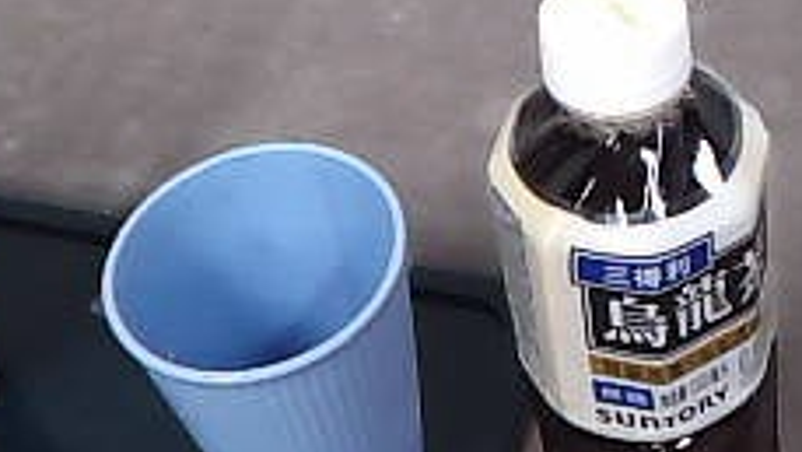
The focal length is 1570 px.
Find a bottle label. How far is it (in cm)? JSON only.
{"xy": [642, 320], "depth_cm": 34.1}
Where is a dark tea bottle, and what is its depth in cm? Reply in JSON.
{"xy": [628, 162], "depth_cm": 32.6}
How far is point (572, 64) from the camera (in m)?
0.319
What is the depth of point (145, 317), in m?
0.434
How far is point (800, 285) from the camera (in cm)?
51.6
